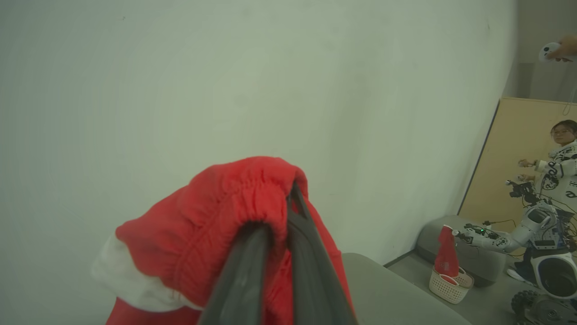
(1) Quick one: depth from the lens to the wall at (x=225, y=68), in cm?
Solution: Looks like 40.6 cm.
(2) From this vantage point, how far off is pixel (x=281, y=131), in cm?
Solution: 52.9 cm.
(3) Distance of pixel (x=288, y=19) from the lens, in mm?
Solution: Maybe 438 mm.
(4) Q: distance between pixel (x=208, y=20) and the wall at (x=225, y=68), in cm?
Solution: I'd say 7.7 cm.
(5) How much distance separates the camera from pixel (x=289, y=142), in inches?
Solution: 21.8 in, roughly.
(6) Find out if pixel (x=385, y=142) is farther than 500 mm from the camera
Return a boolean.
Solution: True
